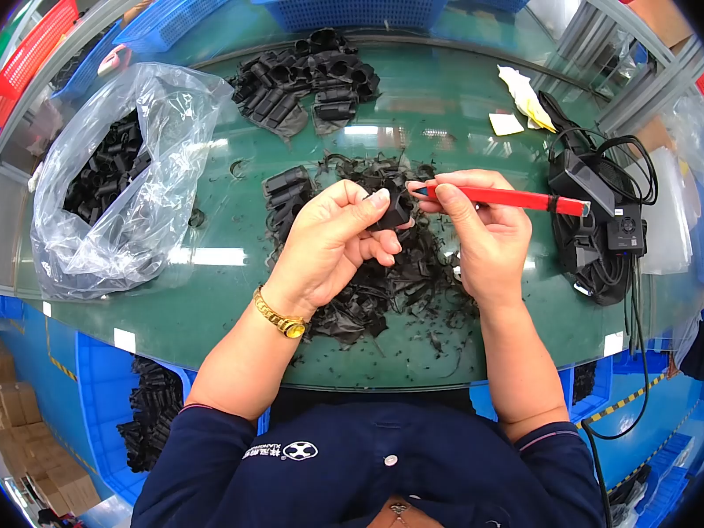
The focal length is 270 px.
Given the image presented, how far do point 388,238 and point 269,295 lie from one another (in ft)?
0.372

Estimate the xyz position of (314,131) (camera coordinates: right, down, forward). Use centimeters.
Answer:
(-5.6, -19.8, 36.8)

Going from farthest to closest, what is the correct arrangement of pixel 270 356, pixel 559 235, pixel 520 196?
pixel 559 235, pixel 270 356, pixel 520 196

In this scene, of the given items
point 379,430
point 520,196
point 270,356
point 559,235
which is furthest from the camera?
point 559,235

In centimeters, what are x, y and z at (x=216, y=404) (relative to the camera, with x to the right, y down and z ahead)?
(-15.4, 16.1, 25.1)

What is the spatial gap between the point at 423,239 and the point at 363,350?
15.5cm

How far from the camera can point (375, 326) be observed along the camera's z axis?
12.34 inches

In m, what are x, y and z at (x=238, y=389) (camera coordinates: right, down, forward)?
(-0.121, 0.135, 0.250)

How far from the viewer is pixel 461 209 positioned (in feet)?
0.649

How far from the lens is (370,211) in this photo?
0.710 ft

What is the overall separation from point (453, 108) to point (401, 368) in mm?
758

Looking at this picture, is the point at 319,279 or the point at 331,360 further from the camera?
the point at 331,360

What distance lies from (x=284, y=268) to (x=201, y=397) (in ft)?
0.639

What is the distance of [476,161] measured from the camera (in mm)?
685

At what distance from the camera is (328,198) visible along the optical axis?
24.0 cm

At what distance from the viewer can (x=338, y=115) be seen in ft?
1.160

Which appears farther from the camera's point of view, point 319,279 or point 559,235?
point 559,235

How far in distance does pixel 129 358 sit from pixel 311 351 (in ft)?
2.437

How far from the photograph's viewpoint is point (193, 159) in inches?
12.97

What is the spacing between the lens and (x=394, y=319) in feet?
1.063

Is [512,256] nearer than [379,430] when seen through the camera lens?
Yes

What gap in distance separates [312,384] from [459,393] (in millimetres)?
333

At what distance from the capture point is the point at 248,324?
9.41 inches
